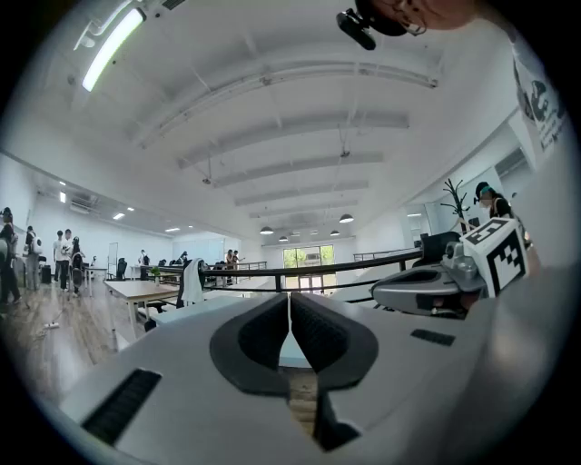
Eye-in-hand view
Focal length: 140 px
Need depth of the spot at <175, 176> from the camera.
Answer:
2.84 metres
Determine whether the spot at <309, 161> is positioned farther from the camera than the spot at <221, 281>.
Answer:
nope
Could you figure out which of the spot at <220, 166> and the spot at <394, 133> is farther away?
Answer:
the spot at <220, 166>
What's the camera's distance to the spot at <290, 259>?
Answer:
6.44 metres
How far is the spot at <310, 170> from where the picture was taken?
Answer:
3.87 metres
